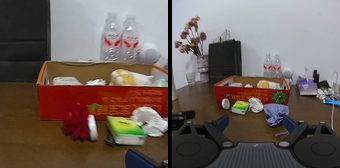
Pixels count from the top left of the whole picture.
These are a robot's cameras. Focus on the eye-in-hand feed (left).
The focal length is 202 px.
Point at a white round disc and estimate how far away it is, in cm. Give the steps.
Location: (92, 126)
Opposite edges: (90, 114), (94, 141)
Span in the image = √((94 - 90)² + (141 - 114)²) = 27 px
True span ≈ 4.1 cm
Distance = focal length × true span / span in the image = 202 × 4.1 / 27 = 30.7 cm
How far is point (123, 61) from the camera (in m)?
0.661
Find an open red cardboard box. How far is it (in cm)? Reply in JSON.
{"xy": [113, 104], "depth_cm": 36.4}
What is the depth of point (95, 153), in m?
0.284
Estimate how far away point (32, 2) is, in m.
0.541
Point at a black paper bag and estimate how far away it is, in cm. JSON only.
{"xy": [11, 33], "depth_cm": 57.6}
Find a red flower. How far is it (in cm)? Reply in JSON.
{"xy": [75, 125], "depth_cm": 30.4}
